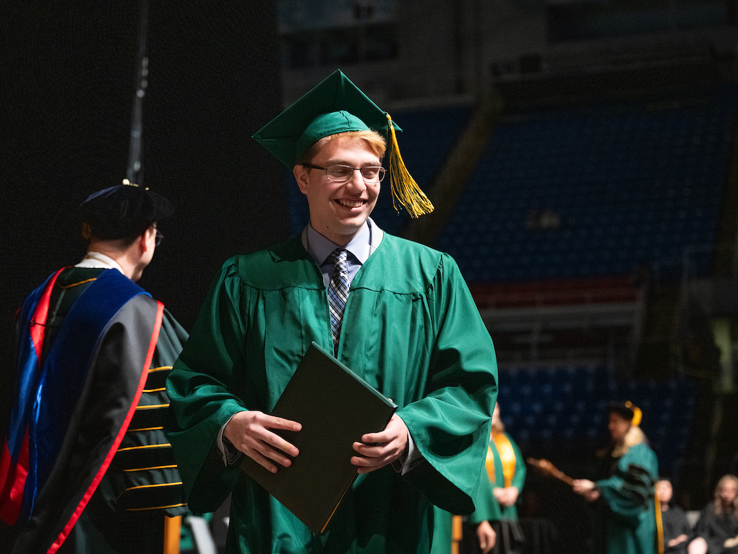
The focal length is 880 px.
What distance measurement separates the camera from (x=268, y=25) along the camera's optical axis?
336cm

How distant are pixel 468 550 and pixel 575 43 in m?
12.4

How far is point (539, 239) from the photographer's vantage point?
13.7 metres

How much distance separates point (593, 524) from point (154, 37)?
15.1 feet

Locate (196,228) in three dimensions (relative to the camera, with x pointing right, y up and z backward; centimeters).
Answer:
(-61, 17, -312)

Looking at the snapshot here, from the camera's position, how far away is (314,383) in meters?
1.53

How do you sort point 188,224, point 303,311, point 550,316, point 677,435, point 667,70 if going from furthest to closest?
point 667,70 → point 550,316 → point 677,435 → point 188,224 → point 303,311

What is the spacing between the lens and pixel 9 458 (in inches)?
89.0

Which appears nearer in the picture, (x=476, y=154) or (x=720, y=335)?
(x=720, y=335)

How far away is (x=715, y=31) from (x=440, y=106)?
528 cm

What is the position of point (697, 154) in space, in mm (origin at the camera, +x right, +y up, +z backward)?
(5425, 2027, -14468)

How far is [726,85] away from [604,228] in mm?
4877

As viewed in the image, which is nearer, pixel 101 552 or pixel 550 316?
pixel 101 552

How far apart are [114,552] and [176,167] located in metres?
1.38

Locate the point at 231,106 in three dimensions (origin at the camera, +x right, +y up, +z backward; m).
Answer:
(-0.50, 0.62, -3.21)

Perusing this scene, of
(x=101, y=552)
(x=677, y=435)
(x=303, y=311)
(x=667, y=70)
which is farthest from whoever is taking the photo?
(x=667, y=70)

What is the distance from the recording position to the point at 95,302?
2357 millimetres

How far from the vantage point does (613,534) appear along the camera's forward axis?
234 inches

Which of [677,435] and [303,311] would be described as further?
[677,435]

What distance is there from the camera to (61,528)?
2214 millimetres

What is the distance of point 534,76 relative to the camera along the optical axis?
16486 millimetres

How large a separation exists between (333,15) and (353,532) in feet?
56.0

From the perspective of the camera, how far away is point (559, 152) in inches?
609
